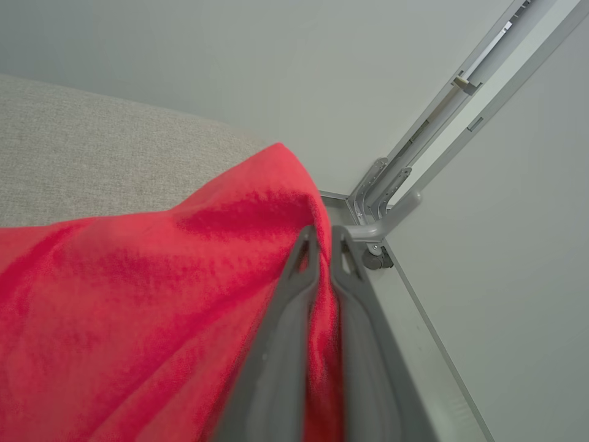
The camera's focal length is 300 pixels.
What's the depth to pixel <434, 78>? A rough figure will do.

64 cm

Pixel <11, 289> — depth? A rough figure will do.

14 cm

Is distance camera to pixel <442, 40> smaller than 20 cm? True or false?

False

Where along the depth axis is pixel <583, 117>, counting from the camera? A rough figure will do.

44 cm

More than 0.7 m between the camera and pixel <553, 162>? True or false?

False

